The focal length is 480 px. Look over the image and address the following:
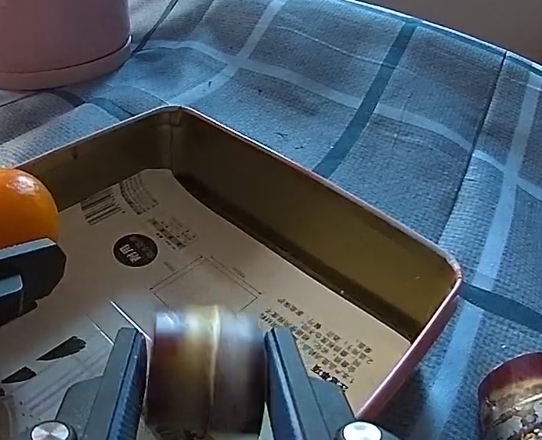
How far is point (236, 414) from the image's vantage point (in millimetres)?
103

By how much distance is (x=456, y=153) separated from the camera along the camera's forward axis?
27.2cm

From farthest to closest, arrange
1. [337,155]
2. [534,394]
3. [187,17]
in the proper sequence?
1. [187,17]
2. [337,155]
3. [534,394]

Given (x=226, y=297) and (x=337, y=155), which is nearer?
(x=226, y=297)

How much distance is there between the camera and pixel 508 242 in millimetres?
227

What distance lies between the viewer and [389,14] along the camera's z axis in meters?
0.349

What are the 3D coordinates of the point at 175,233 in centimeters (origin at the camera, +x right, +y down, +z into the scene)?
(-4.2, 0.6, 21.2)

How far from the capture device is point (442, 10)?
1485 millimetres

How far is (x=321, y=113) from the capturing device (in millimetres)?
305

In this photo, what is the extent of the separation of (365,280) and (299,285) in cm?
2.7

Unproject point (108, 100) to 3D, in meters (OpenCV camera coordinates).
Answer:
(-0.103, -0.077, 0.290)

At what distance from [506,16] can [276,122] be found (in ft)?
6.041

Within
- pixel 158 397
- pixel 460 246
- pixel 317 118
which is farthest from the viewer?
pixel 317 118

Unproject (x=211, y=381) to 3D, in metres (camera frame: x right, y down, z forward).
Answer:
(-0.013, 0.036, 0.102)

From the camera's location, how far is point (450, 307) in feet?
0.466

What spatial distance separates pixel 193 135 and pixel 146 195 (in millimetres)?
37

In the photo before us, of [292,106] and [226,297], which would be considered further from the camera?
[292,106]

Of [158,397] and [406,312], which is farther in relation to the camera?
[406,312]

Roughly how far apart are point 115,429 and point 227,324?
0.124ft

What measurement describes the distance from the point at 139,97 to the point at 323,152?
0.403ft

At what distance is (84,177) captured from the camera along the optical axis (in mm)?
195

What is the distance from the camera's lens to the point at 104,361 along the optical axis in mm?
156

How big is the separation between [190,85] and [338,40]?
11.5cm
